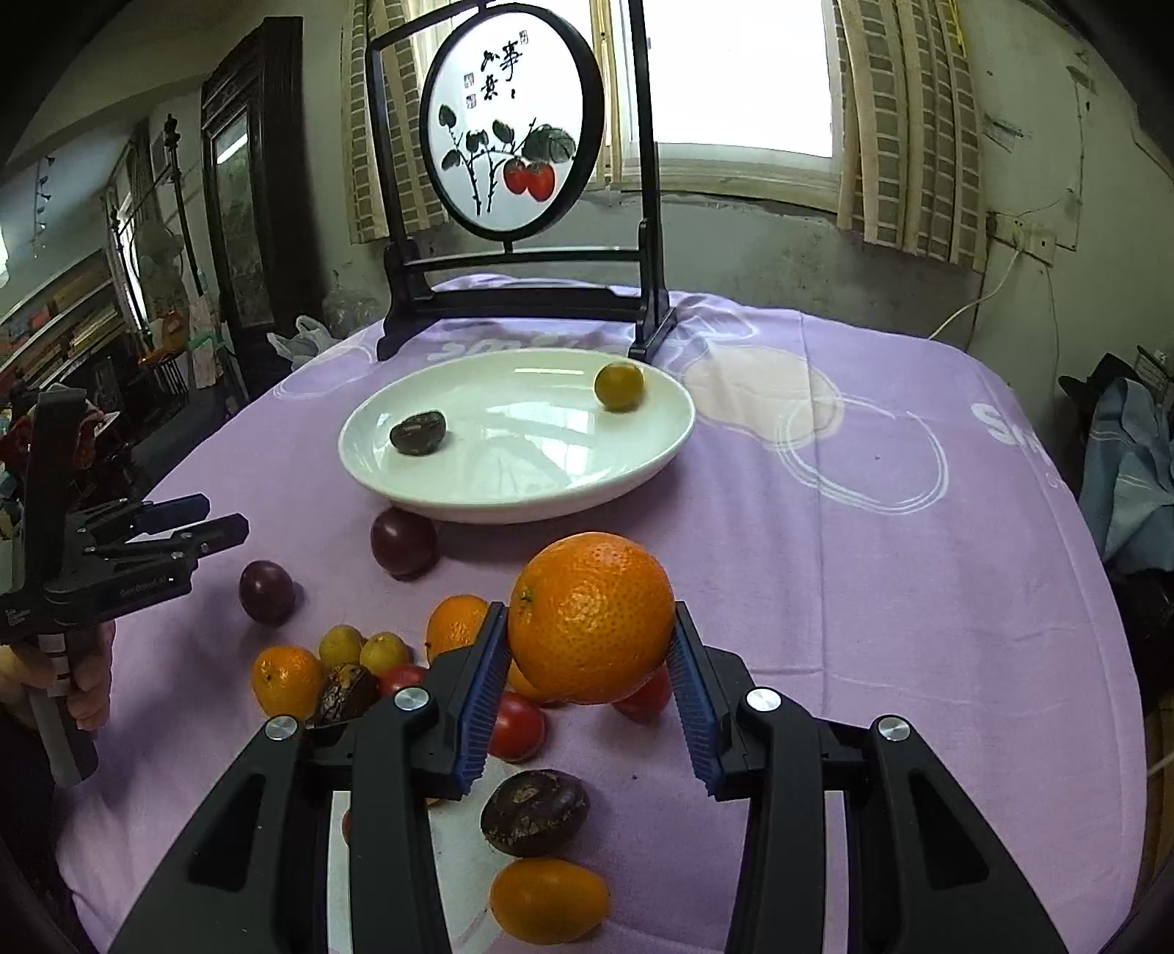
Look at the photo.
Q1. Hey, how wide's the orange seen at <593, 601>?
A1. roughly 39 mm

Q2. Of the purple cloth and the white plate seen at <532, 445>, which lies nearer to the camera?
A2. Closer: the purple cloth

Q3. Checking: how far is the purple cloth seen at <862, 521> from the white plate seen at <532, 445>?
A3. Just about 239 mm.

Q4. Depth estimate for the dark wrinkled fruit seen at <536, 809>, please.
A4. Approximately 130 mm.

